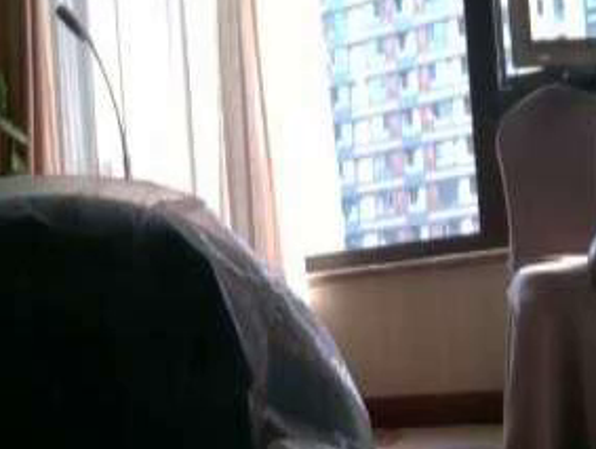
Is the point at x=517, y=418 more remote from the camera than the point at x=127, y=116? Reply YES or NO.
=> NO.
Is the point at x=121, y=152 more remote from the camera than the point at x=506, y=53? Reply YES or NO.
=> YES.
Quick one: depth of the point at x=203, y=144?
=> 2.93 meters.
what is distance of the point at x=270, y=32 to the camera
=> 2.83 meters.
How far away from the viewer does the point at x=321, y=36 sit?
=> 2.96 meters.
